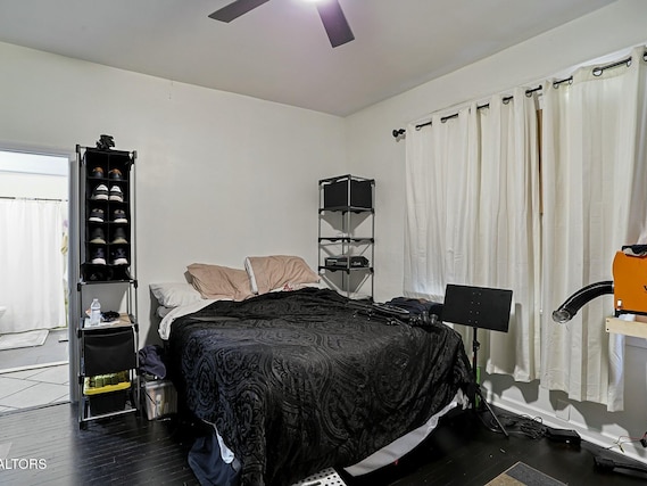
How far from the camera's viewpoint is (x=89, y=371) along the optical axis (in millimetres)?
2470

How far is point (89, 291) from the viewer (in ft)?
9.86

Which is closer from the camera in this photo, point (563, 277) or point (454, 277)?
point (563, 277)

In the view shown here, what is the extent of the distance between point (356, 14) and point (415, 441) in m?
2.63

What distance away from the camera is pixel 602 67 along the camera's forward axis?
237 centimetres

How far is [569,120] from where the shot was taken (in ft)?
8.24

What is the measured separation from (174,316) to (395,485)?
184 centimetres

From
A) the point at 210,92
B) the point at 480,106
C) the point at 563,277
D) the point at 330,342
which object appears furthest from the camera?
the point at 210,92

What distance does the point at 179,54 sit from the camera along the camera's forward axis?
2.88 m

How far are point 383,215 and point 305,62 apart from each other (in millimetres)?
1714

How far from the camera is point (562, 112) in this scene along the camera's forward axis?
2572mm

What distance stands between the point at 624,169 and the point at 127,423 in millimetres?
3577

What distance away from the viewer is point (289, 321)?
2633 millimetres

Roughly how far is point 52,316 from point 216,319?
3.87 meters

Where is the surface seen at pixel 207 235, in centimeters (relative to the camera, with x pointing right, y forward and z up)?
(-111, 355, 8)

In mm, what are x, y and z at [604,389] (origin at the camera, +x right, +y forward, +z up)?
(1691, 2333, -885)

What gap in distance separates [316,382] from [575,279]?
183cm

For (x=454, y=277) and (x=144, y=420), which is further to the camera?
(x=454, y=277)

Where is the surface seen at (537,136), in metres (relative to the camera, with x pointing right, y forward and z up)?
(1.51, 2.72, 0.76)

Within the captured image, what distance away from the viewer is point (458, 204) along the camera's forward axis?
3141 mm

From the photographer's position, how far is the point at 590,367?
7.82 feet

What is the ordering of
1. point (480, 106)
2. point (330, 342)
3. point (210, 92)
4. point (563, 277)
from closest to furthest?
point (330, 342), point (563, 277), point (480, 106), point (210, 92)

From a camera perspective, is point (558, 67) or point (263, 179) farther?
point (263, 179)
